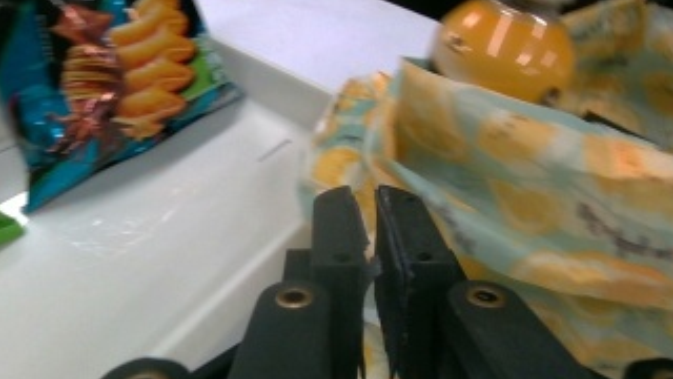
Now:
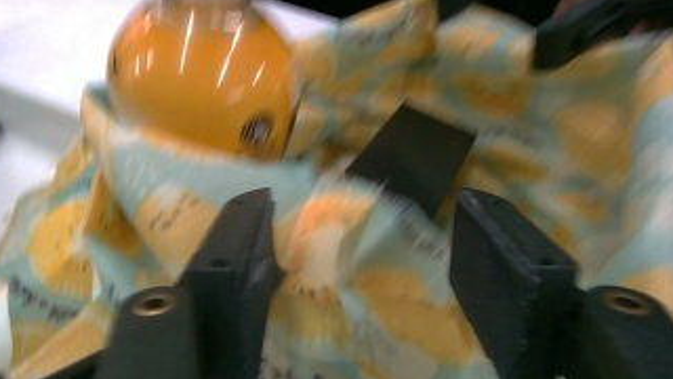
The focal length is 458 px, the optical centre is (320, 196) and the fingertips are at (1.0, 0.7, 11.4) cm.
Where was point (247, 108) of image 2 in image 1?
[543, 83]
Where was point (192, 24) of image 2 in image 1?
[514, 16]
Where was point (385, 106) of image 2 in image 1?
[569, 100]
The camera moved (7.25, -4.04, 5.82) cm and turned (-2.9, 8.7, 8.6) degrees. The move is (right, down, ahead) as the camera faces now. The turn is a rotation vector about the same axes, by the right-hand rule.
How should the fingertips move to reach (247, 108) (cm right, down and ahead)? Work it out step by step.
Same point in image 1: (543, 83)
Lens distortion: small
Without the rotation = (543, 83) rotated by (2.9, -8.7, -8.6) degrees = (445, 39)
Disparity in x = 445 - 247 = 198 px
Pixels from centre = 445 - 320 = 125 px
Depth = (focal length * move right - pixels from centre * move ahead) / disparity = (458 * 7.25 - 125 * 5.82) / 198 = (3320.5 - 727.5) / 198 = 2593 / 198 = 13.1 cm
Right of the camera = (x - centre x) * depth / focal length = (247 - 320) * 13.1 / 458 = -2.1 cm
Down from the camera = (y - centre y) * depth / focal length = (108 - 196) * 13.1 / 458 = -2.5 cm
Offset = (right, down, depth) - fingertips = (-2.1, -2.5, 13.1) - (1.0, 0.7, 11.4) = (-3.1, -3.2, 1.7) cm
Is that point where the fingertips would close? no
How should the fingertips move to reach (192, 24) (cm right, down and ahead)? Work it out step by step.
Same point in image 1: (514, 16)
Lens distortion: small
Without the rotation = (514, 16) rotated by (2.9, -8.7, -8.6) degrees = (410, -24)
Disparity in x = 410 - 192 = 218 px
Pixels from centre = 410 - 320 = 90 px
Depth = (focal length * move right - pixels from centre * move ahead) / disparity = (458 * 7.25 - 90 * 5.82) / 218 = (3320.5 - 523.8) / 218 = 2796.7 / 218 = 12.8 cm
Right of the camera = (x - centre x) * depth / focal length = (192 - 320) * 12.8 / 458 = -3.6 cm
Down from the camera = (y - centre y) * depth / focal length = (24 - 196) * 12.8 / 458 = -4.8 cm
Offset = (right, down, depth) - fingertips = (-3.6, -4.8, 12.8) - (1.0, 0.7, 11.4) = (-4.6, -5.5, 1.4) cm
Is that point where the fingertips would close? no
